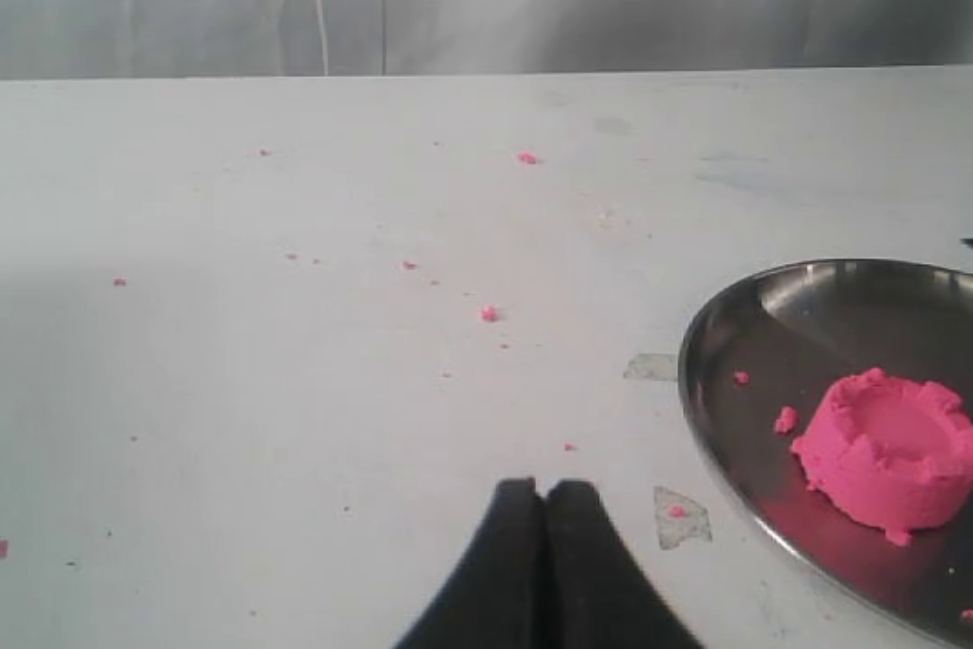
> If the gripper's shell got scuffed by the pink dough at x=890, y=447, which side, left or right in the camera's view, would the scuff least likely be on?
Left.
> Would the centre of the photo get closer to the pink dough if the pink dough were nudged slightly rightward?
No.
